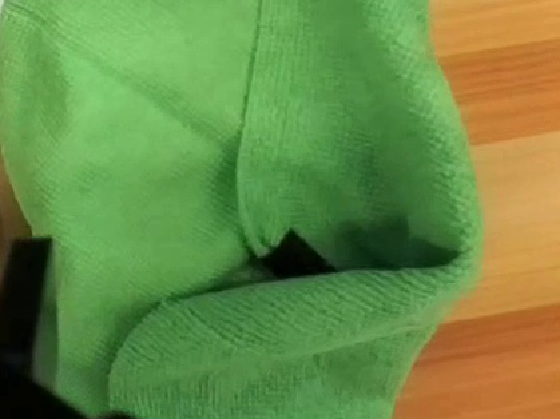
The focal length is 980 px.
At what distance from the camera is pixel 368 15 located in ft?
0.83

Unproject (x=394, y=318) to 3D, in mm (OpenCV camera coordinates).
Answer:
(29, 28, 262)

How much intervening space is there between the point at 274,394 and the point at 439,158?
85mm

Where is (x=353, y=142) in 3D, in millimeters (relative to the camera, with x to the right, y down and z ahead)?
(19, -18, 265)

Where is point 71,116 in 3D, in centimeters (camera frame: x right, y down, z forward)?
(-5.8, -2.6, 26.7)

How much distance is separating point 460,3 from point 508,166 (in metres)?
0.05

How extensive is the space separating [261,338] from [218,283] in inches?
0.89

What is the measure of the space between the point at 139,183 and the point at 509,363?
14.4cm

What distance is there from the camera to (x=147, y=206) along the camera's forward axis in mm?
271

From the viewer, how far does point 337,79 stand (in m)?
0.26

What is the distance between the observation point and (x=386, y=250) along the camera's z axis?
270mm

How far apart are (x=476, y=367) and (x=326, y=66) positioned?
125mm

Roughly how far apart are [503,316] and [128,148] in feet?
0.46

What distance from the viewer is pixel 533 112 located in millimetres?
316

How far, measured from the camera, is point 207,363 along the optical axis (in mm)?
268

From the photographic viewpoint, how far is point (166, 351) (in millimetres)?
265

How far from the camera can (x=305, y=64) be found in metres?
0.27

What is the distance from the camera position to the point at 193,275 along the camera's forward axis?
276 mm
